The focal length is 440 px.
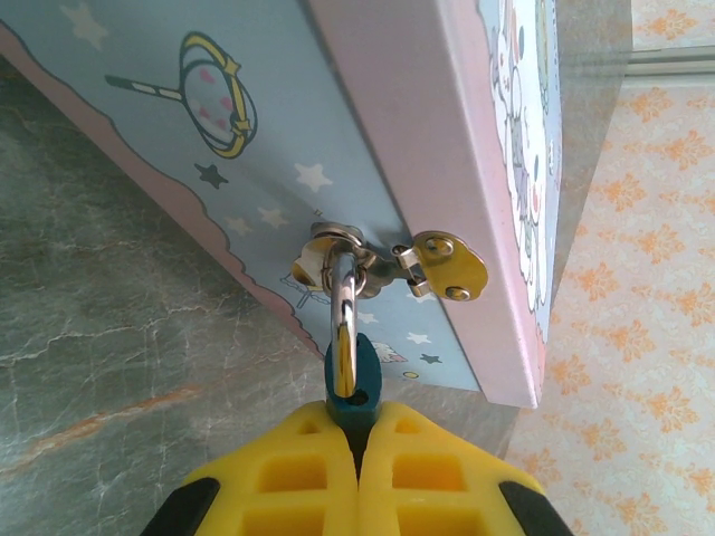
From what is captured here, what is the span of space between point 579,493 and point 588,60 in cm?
54.5

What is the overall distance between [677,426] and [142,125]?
69.7 centimetres

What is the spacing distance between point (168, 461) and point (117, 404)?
35 millimetres

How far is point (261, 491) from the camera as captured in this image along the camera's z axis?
67 mm

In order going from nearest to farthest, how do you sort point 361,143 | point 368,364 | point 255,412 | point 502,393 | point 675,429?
point 361,143 < point 368,364 < point 502,393 < point 255,412 < point 675,429

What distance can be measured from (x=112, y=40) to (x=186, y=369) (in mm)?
119

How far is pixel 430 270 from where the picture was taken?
0.262ft

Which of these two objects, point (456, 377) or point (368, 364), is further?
point (456, 377)

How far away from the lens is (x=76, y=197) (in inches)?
4.57

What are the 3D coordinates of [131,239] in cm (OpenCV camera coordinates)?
(-6.6, -0.9, 13.0)

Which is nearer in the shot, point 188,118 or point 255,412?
point 188,118

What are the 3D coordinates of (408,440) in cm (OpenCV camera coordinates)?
(1.0, 3.0, 7.6)

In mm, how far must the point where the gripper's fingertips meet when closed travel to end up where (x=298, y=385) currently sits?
119

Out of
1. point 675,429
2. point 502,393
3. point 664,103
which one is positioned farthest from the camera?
point 664,103

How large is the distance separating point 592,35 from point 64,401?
1.765 feet

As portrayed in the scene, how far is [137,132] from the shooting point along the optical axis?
7.6 centimetres

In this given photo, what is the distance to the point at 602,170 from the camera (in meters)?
0.679

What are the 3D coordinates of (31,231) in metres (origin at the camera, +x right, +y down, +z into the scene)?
(-0.081, -0.009, 0.110)

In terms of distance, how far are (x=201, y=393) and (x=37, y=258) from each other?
0.249 feet

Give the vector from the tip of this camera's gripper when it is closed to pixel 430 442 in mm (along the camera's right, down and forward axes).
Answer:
(12, -5, -19)

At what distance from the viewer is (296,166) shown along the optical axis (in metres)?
0.071

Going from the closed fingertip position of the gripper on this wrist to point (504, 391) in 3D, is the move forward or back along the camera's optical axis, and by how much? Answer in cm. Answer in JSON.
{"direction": "forward", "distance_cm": 2.9}

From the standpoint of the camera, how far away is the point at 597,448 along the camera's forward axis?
595mm

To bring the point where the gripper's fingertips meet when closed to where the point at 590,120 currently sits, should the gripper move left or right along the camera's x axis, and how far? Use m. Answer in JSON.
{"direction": "right", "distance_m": 0.282}

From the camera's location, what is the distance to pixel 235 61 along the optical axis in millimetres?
59

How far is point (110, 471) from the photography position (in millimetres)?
142

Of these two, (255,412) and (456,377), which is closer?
(456,377)
